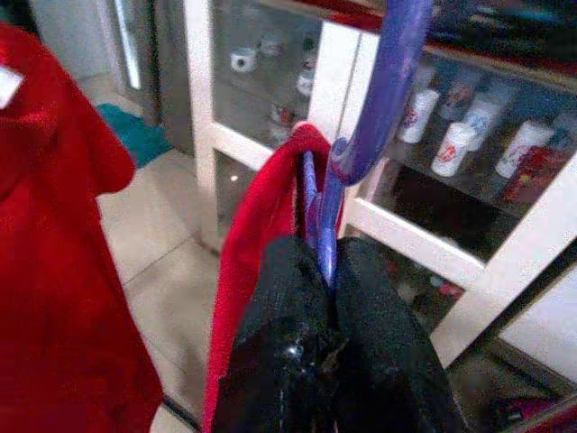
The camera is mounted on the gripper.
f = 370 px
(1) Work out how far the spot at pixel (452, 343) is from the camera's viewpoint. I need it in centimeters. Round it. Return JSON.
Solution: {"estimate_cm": 73}
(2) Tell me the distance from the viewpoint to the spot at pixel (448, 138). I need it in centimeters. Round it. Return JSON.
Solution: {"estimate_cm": 60}
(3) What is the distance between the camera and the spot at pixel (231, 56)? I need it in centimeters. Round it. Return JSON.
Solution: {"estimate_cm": 77}
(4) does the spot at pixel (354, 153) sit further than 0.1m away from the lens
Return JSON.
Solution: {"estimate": false}
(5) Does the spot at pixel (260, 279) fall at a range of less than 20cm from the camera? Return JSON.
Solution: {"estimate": true}
